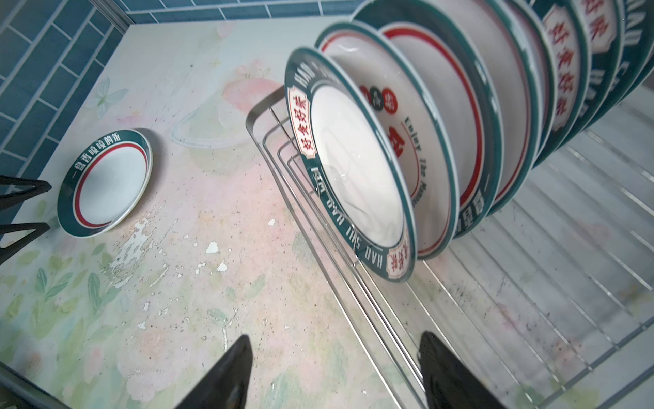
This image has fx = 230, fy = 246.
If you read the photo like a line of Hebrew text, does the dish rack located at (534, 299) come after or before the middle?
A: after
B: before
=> B
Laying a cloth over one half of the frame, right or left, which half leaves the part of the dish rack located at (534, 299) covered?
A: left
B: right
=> B
